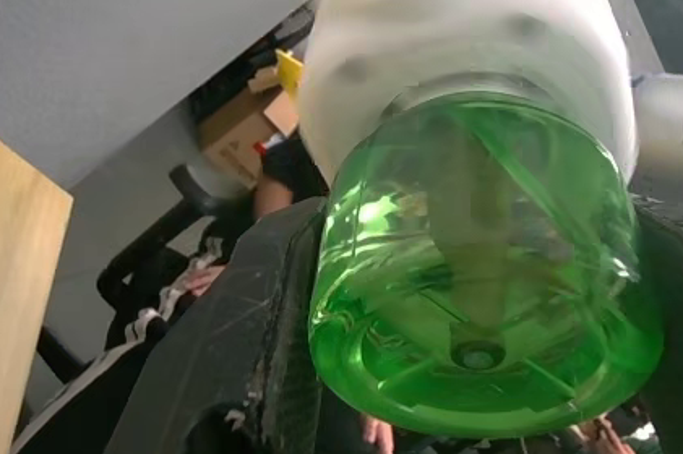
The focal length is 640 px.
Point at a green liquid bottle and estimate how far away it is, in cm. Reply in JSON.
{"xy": [481, 310], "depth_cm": 7.3}
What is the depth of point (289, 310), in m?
0.07
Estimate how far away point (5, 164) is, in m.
0.41
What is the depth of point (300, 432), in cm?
7.5
